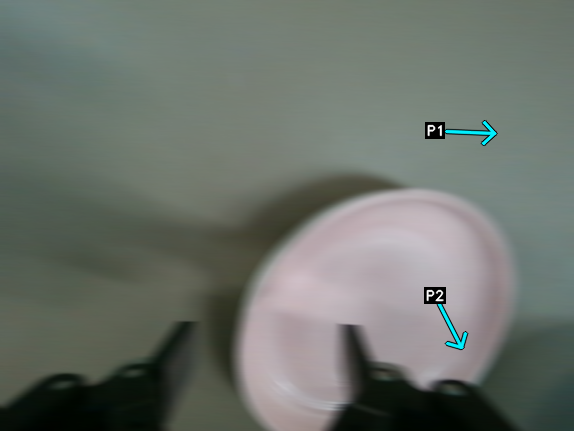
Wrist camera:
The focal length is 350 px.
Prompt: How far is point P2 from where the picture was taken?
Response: 26.0 cm

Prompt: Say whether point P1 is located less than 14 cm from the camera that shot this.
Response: No

